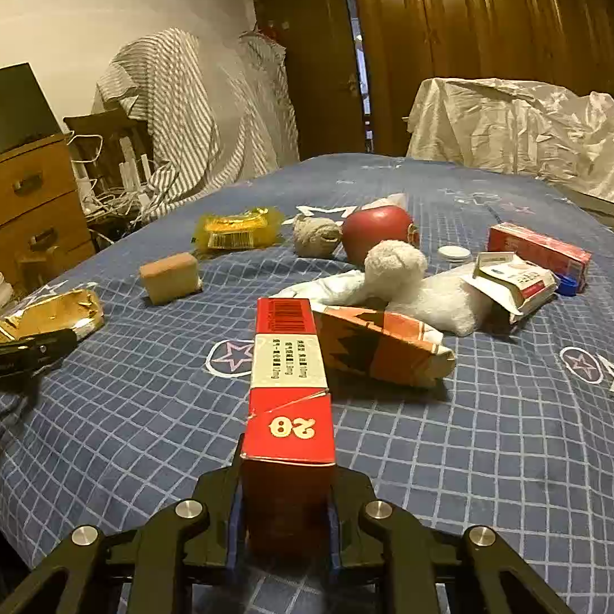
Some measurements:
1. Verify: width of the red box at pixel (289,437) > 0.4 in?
Yes.
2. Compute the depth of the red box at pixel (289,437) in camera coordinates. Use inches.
3.4
